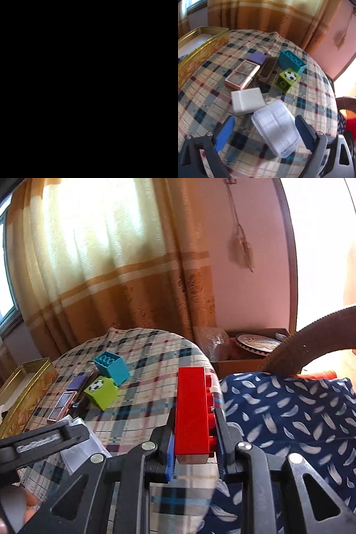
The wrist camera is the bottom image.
The red brick @ (192, 414) — how wide is it in reality? Reply in plain English. I'd put it at 2.3 centimetres.
checking depth order, the blue cushion @ (290, 414) or the red brick @ (192, 414) nearer the camera? Reply in plain English. The red brick is closer to the camera.
